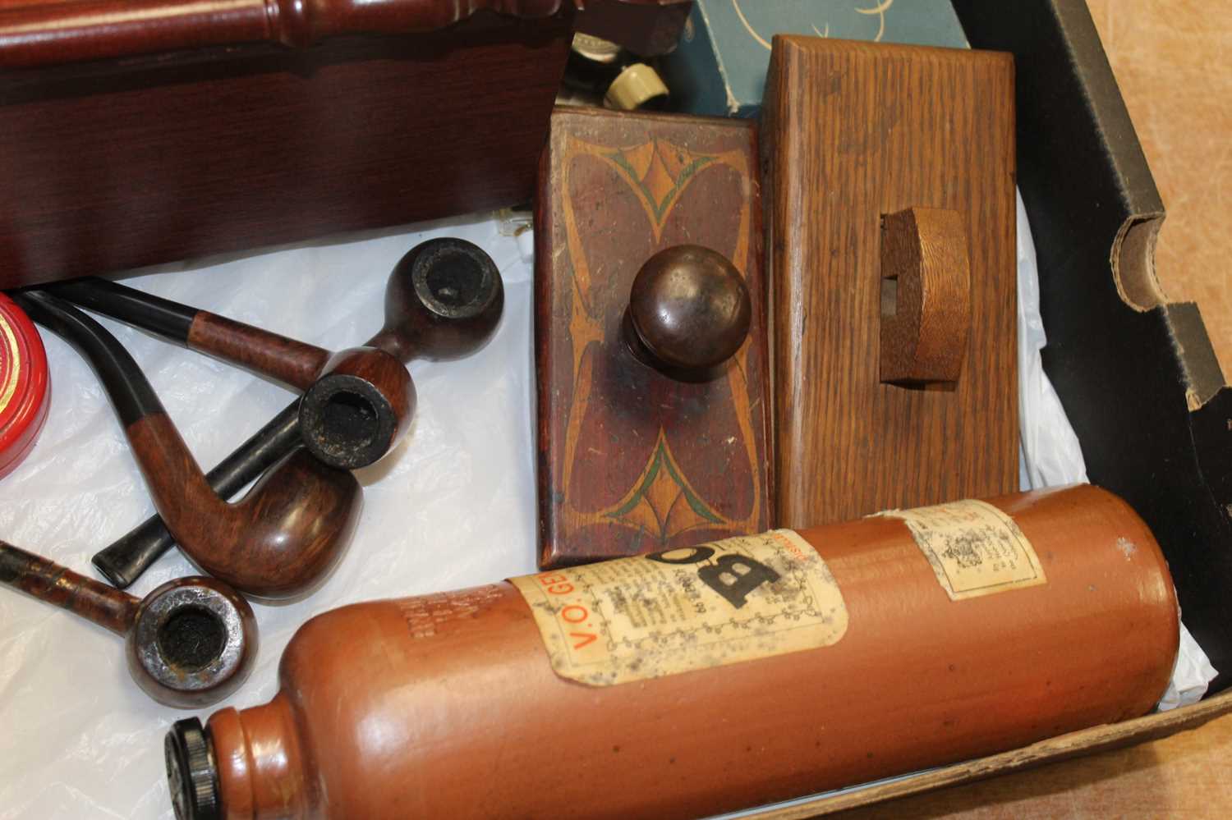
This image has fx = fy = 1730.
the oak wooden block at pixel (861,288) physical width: 2.9 in
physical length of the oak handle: 2.0 in
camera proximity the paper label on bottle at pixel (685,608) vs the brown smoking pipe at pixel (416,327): The paper label on bottle
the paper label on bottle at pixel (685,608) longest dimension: 2.9 in
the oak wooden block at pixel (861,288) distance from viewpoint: 20.2 in
